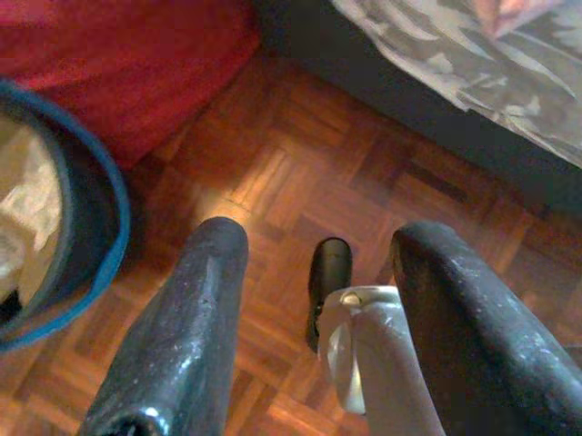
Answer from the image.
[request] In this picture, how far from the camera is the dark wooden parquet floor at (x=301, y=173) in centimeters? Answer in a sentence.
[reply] From the viewpoint of this photo, the dark wooden parquet floor at (x=301, y=173) is 66.4 centimetres away.
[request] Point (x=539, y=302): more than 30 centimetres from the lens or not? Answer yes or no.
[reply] Yes.
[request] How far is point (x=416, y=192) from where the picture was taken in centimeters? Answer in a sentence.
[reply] The camera sees point (x=416, y=192) at a depth of 66.5 centimetres.
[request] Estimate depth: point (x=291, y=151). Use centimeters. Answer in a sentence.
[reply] In this image, the depth of point (x=291, y=151) is roughly 66.4 centimetres.
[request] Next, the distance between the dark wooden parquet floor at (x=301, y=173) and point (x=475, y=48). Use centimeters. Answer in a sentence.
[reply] distance from the dark wooden parquet floor at (x=301, y=173) to point (x=475, y=48) is roughly 34.8 centimetres
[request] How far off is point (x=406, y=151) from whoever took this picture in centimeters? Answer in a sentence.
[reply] The depth of point (x=406, y=151) is 66.8 centimetres.
